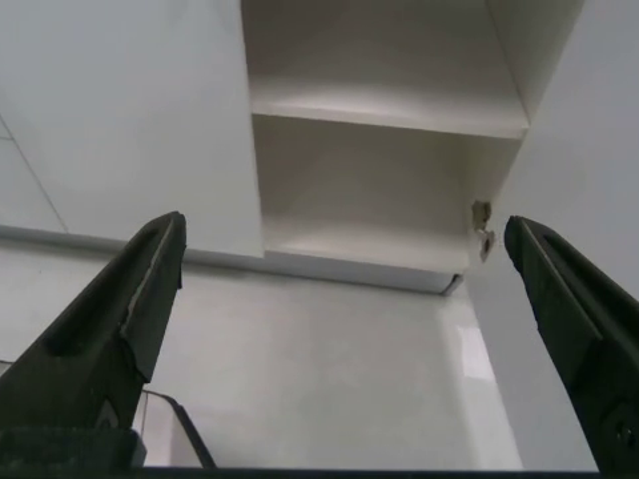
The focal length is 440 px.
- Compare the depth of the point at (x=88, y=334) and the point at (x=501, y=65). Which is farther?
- The point at (x=501, y=65).
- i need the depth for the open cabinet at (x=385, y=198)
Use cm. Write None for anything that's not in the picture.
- 86.6 centimeters.
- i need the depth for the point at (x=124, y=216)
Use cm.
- 75.5 centimeters.
